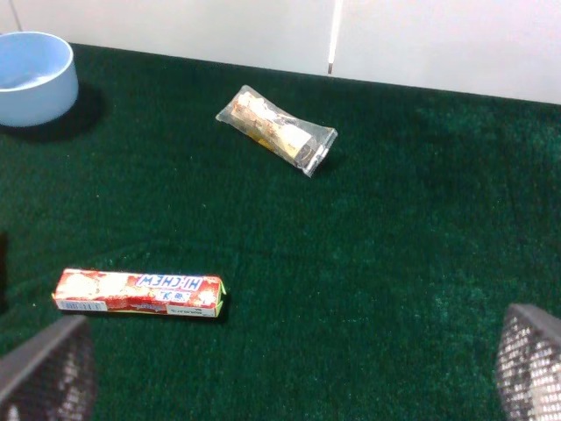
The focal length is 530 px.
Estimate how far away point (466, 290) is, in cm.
45.9
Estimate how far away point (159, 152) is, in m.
0.56
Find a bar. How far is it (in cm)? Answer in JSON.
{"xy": [138, 292], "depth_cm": 41.8}
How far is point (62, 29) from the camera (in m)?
0.68
